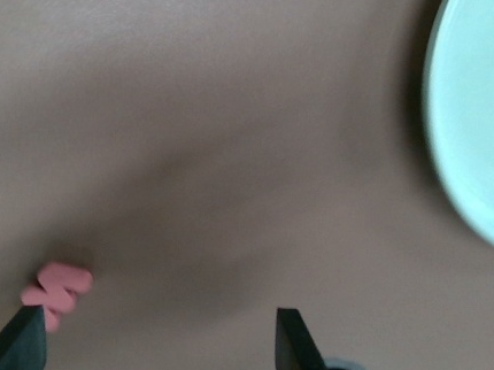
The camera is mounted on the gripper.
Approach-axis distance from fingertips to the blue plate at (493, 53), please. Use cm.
6.7 centimetres
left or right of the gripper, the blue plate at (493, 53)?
right
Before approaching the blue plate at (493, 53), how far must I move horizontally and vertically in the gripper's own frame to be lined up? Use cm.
right by 16.1 centimetres; up by 10.5 centimetres
